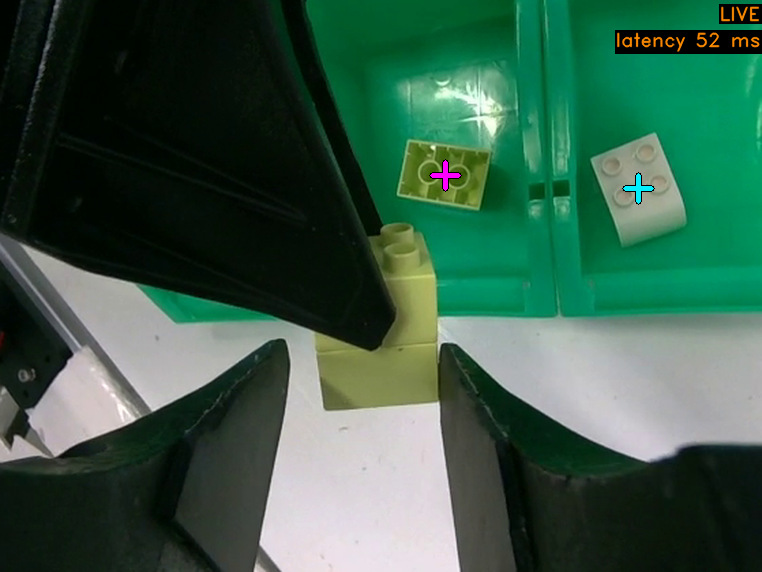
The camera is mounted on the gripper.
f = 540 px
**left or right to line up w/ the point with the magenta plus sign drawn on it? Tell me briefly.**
Should be right.

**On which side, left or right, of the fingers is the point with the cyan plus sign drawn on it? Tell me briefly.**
The answer is right.

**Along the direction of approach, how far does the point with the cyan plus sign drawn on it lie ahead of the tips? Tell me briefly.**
12.1 centimetres forward.

